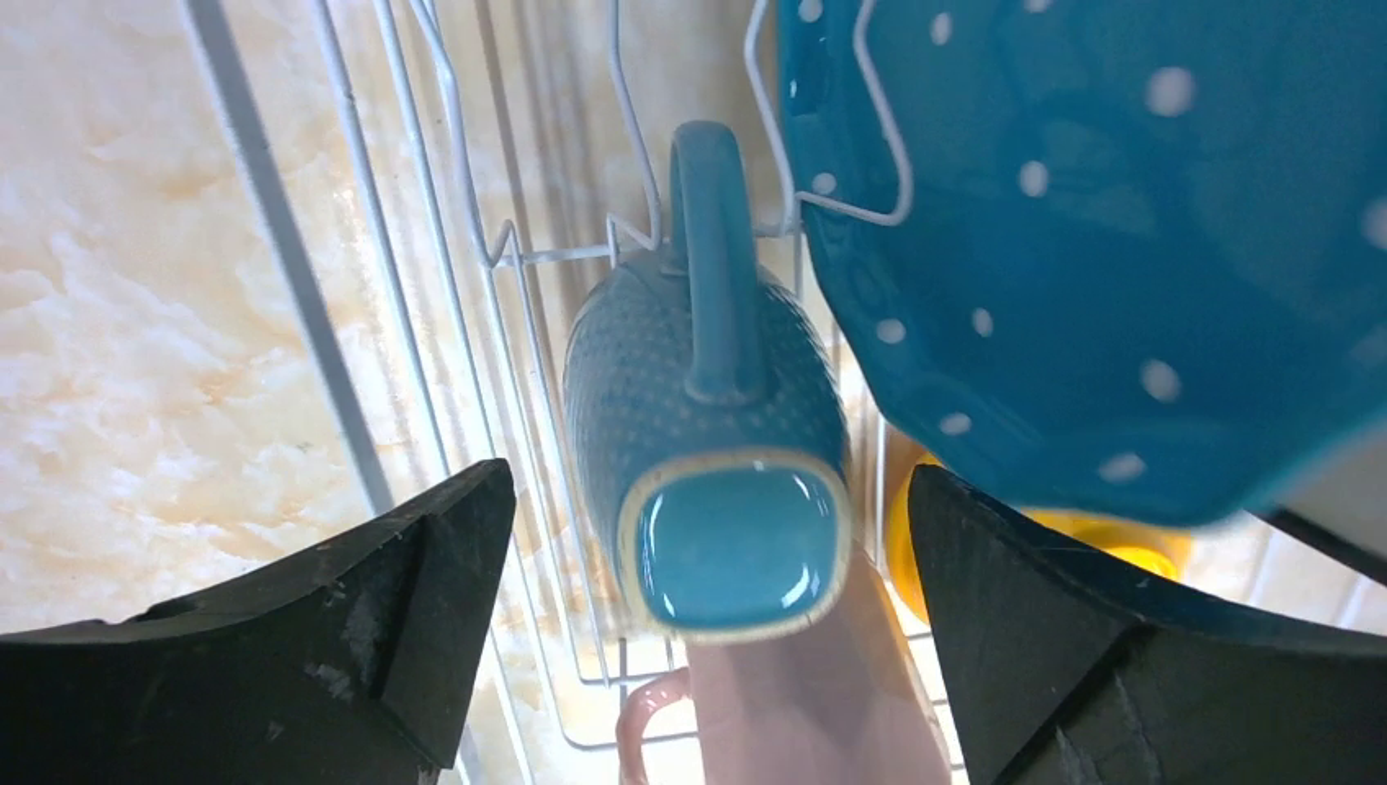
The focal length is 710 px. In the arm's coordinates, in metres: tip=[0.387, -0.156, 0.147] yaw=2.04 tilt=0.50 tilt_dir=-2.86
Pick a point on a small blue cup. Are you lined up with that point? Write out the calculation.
Small blue cup: at (700, 399)
Where the gripper would land: (705, 484)
Gap right in the image ≈ 0.000 m
Gap up in the image ≈ 0.019 m
Image right, in the arm's axes = (cos(yaw), sin(yaw)) = (cos(2.04), sin(2.04)) = (-0.452, 0.892)
Image up, in the arm's axes = (-sin(yaw), cos(yaw)) = (-0.892, -0.452)
Move = gap right * image right + gap up * image up = 0.000 * (-0.452, 0.892) + 0.019 * (-0.892, -0.452) = (-0.017, -0.009) m
Target = tip + move = (0.387, -0.156) + (-0.017, -0.009) = (0.370, -0.165) m
Length of the move = sqrt((-0.017)^2 + (-0.009)^2) = 0.019 m
Lined up (within 0.02 m)? 0.019 < 0.02, so yes
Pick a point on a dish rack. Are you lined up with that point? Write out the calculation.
Dish rack: at (604, 661)
Where the gripper would land: (705, 484)
Gap right in the image ≈ -0.034 m
Gap up in the image ≈ -0.168 m
Image right, in the arm's axes = (cos(yaw), sin(yaw)) = (cos(2.04), sin(2.04)) = (-0.452, 0.892)
Image up, in the arm's axes = (-sin(yaw), cos(yaw)) = (-0.892, -0.452)
Move = gap right * image right + gap up * image up = -0.034 * (-0.452, 0.892) + (-0.168) * (-0.892, -0.452) = (0.165, 0.046) m
Target = tip + move = (0.387, -0.156) + (0.165, 0.046) = (0.552, -0.110) m
Length of the move = sqrt(0.165^2 + 0.046^2) = 0.171 m
Lined up (within 0.02 m)? 0.171 >= 0.02, so no
